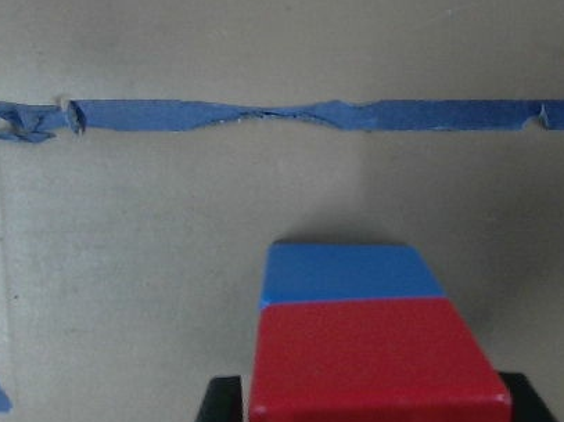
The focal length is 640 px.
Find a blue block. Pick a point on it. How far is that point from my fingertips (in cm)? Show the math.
Where the fingertips would meet: pixel (366, 407), depth ≈ 16.0 cm
Blue block: pixel (305, 273), depth ≈ 18.6 cm
Ahead = object depth - fingertip depth = 18.6 - 16.0 = 2.6 cm
Right of the fingertips ≈ -1.6 cm
Down from the fingertips ≈ -2.9 cm
Straight-line distance = √(ahead² + right² + down²) = √(2.6² + (-1.6)² + (-2.9)²) = 4.2 cm
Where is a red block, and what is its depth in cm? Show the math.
Position in the image: (379, 407)
Edges: (251, 402), (509, 402)
Apparent span = 509 - 251 = 258 px
Physical span ≈ 5.1 cm
Depth = focal length × physical span / apparent span = 640 × 5.1 / 258 = 12.7 cm
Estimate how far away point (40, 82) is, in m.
0.201
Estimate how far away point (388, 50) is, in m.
0.203
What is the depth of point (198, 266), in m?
0.214
